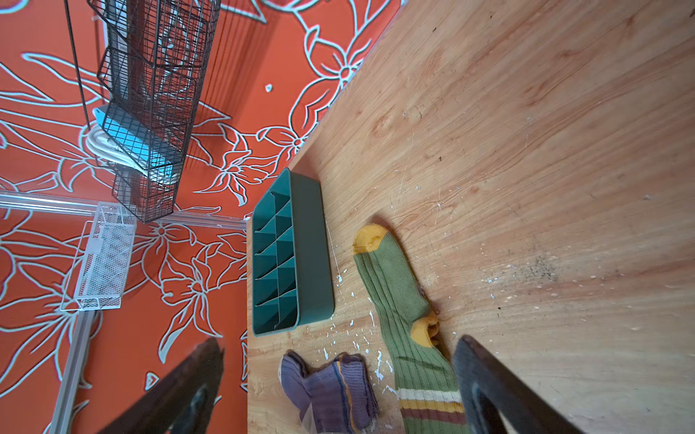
<question>What is the distance that the fingertips are from the green sock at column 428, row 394?
(A) 0.27 m
(B) 0.48 m
(C) 0.84 m
(D) 0.15 m</question>
<answer>(A)</answer>
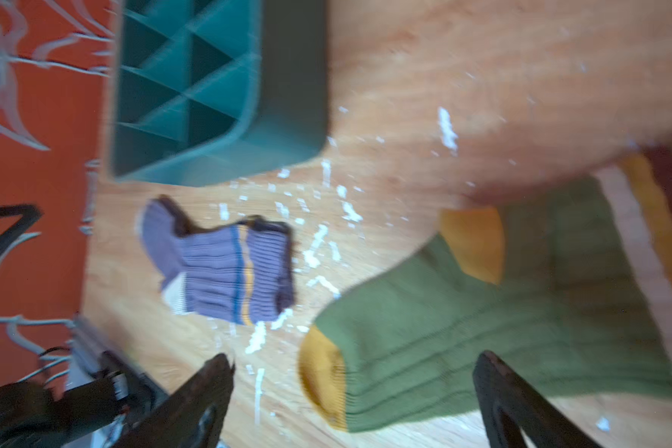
<question>What is the distance that the fingertips are from the dark green divided tray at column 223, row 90?
(A) 0.23 m
(B) 0.37 m</question>
<answer>(A)</answer>
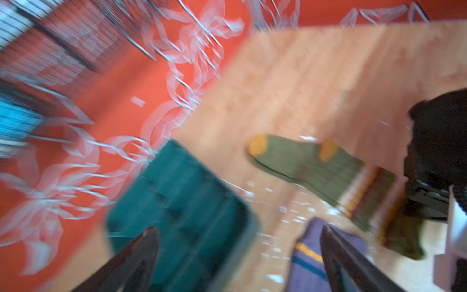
<question>What is the distance that the fingertips are from the dark green divided tray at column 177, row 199?
(A) 0.17 m
(B) 0.31 m</question>
<answer>(B)</answer>
